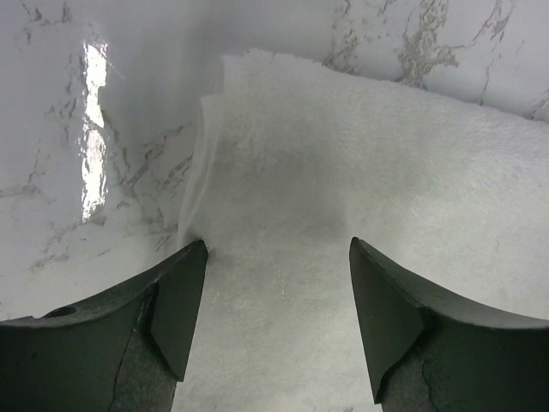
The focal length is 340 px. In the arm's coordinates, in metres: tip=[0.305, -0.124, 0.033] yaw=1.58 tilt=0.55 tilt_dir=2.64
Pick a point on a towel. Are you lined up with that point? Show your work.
Towel: at (315, 156)
Spot straight below the gripper: (269, 238)
Gap right in the image ~ 0.020 m
Gap up in the image ~ 0.039 m
Image right, in the arm's axes = (cos(yaw), sin(yaw)) = (cos(1.58), sin(1.58)) = (-0.009, 1.000)
Image up, in the arm's axes = (-sin(yaw), cos(yaw)) = (-1.000, -0.009)
Move = gap right * image right + gap up * image up = 0.020 * (-0.009, 1.000) + 0.039 * (-1.000, -0.009) = (-0.039, 0.020) m
Goal = tip + move = (0.305, -0.124) + (-0.039, 0.020) = (0.266, -0.104) m
Distance to move = sqrt((-0.039)**2 + 0.020**2) = 0.044 m
Lined up (within 0.02 m)? 0.044 >= 0.02, so no
